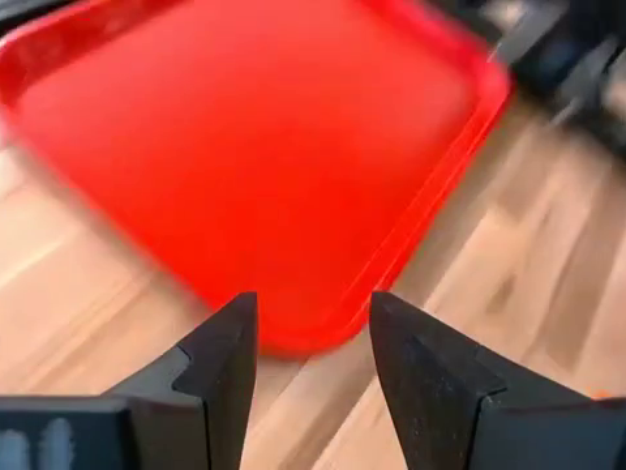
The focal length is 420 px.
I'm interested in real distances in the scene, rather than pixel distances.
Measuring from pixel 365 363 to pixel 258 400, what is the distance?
3.29 inches

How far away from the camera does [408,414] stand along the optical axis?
0.277ft

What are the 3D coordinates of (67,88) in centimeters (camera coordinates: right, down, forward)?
(-20.2, -12.1, 33.1)

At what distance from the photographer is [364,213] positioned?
37.1 cm

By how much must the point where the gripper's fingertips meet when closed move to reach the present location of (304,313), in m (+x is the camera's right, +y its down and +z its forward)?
(-0.008, 0.038, 0.201)

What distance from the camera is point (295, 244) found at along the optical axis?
0.334 metres

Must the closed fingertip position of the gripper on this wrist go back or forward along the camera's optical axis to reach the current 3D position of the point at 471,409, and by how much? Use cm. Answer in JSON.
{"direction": "back", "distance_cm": 4.7}

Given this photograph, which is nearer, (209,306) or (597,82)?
(209,306)

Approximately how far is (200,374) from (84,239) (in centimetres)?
26.4

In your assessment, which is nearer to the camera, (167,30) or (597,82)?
(167,30)

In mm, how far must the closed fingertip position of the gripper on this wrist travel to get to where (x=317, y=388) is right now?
200

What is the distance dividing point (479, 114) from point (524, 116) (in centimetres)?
7.6

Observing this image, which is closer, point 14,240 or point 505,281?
point 14,240

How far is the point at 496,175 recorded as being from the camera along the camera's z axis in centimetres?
45.0

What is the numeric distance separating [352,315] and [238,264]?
91 millimetres

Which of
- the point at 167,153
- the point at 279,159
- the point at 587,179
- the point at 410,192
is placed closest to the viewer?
the point at 167,153

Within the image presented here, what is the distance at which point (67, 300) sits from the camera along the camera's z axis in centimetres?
26.2

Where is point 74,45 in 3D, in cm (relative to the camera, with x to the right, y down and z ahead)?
(-20.7, -16.5, 35.1)

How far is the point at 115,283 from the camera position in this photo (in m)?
0.276

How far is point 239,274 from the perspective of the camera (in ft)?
1.010

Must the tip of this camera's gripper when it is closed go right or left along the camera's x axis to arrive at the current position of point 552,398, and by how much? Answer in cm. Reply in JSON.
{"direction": "right", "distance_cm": 3.1}

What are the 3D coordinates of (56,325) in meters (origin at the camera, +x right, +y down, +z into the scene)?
(-0.162, 0.057, 0.254)

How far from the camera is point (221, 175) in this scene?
1.120ft

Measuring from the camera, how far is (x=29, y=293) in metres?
0.256

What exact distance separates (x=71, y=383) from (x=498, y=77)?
1.684 feet

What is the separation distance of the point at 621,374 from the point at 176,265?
385 millimetres

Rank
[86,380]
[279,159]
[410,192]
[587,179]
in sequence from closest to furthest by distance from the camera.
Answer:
1. [86,380]
2. [279,159]
3. [410,192]
4. [587,179]
